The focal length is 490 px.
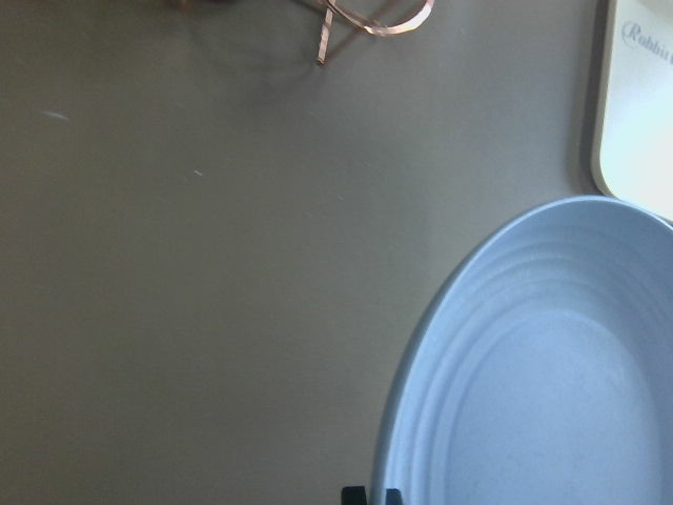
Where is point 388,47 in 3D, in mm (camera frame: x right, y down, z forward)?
(36, -147, 346)

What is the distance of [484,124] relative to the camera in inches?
15.07

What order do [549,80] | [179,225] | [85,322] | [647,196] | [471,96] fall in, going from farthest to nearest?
1. [647,196]
2. [549,80]
3. [471,96]
4. [179,225]
5. [85,322]

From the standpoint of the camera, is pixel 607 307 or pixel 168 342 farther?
pixel 168 342

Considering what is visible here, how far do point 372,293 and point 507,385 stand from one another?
0.135 meters

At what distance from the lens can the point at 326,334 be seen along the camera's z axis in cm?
31.4

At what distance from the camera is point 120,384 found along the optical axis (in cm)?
25.9

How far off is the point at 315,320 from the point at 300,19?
0.637ft

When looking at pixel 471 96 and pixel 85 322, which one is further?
pixel 471 96

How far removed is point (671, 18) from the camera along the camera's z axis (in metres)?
0.499

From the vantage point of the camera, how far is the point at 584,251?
0.219 metres

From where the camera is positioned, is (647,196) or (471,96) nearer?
(471,96)

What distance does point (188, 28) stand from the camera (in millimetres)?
284

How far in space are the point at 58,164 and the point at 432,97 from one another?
0.823 feet

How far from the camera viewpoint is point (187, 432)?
0.897 ft

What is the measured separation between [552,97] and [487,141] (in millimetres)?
89

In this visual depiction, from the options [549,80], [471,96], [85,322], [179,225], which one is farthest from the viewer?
[549,80]

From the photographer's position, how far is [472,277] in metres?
0.196

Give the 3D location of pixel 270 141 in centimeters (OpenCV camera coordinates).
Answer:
(-4.1, -7.1, 30.3)

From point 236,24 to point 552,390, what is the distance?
266mm

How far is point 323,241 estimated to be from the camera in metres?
0.316

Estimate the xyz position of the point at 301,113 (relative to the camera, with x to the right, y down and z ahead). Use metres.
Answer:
(-0.023, -0.091, 0.313)

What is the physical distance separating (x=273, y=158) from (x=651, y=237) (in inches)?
8.11
